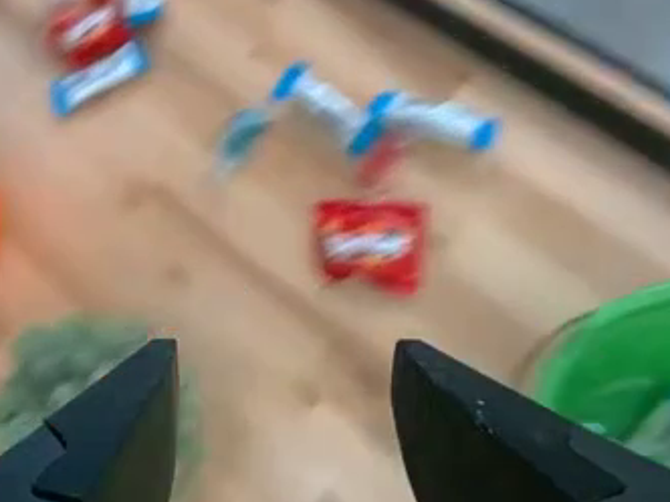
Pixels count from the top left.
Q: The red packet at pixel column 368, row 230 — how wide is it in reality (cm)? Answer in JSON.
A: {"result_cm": 7.6}
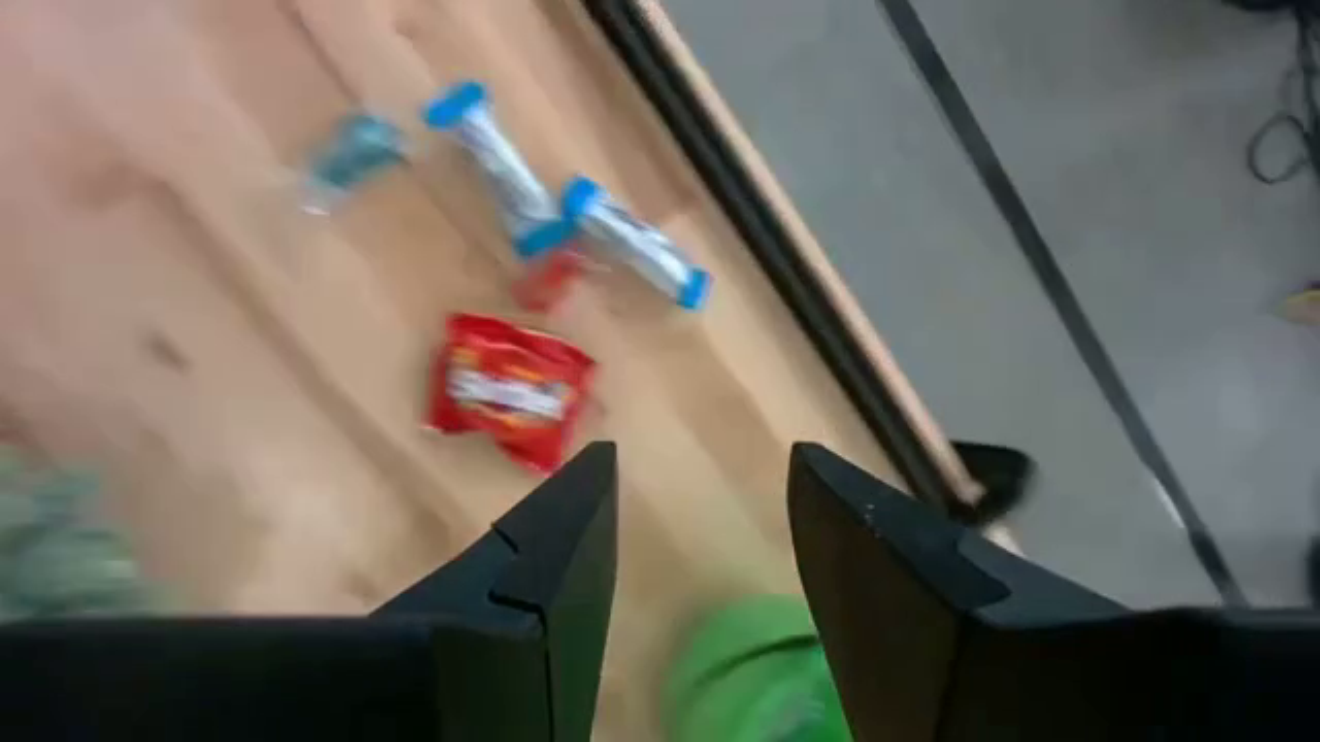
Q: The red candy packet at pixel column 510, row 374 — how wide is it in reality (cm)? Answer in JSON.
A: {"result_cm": 7.6}
